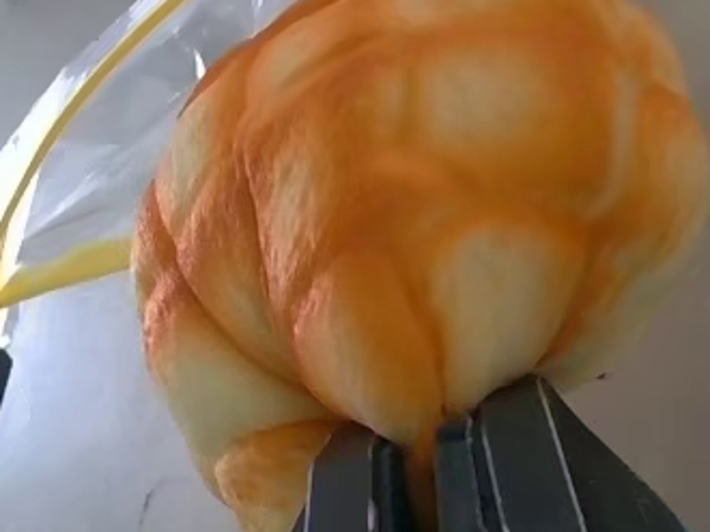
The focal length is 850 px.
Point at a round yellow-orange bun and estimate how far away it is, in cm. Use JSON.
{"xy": [424, 199], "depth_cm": 7.6}
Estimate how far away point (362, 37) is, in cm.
8.4
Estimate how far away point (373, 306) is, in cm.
7.5
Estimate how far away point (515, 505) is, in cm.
6.7
